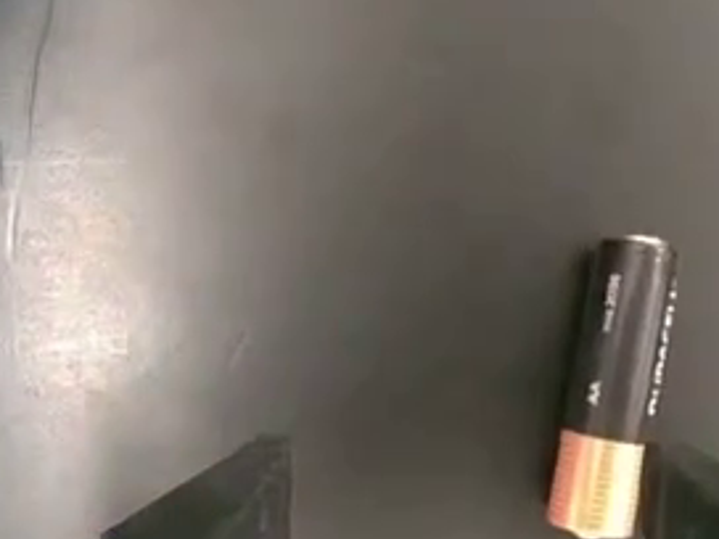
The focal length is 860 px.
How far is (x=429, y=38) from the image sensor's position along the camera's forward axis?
153 mm

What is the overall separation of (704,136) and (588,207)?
0.083 ft

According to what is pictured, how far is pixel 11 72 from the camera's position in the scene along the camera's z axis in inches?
5.84

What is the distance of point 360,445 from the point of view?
14.9 centimetres

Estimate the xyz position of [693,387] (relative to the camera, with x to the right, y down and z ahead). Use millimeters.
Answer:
(60, 21, 151)

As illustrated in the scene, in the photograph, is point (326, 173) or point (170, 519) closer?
point (170, 519)

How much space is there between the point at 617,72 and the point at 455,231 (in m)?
0.041

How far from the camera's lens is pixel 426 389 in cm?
15.0

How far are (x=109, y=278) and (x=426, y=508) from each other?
6.8 cm

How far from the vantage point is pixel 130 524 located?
7.8cm

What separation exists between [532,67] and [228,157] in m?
0.056

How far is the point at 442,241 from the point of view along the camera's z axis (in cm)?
15.1

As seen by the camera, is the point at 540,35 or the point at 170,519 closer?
the point at 170,519

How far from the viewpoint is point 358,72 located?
0.498ft

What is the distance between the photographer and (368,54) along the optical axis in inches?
5.98

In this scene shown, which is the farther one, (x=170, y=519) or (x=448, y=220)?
(x=448, y=220)

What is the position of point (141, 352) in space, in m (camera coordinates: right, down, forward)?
(-0.037, 0.014, 0.147)

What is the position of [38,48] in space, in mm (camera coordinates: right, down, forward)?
(-54, -37, 149)

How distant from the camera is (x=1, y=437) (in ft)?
0.477

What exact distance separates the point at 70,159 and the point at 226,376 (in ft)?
0.148

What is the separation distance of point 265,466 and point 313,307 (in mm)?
58
